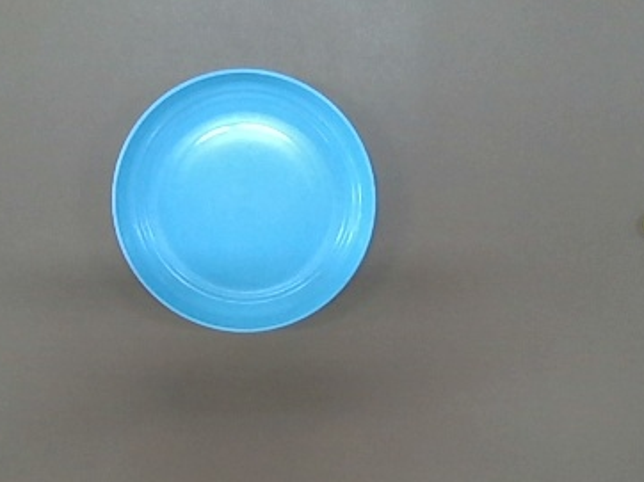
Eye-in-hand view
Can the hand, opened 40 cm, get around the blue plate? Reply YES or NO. YES
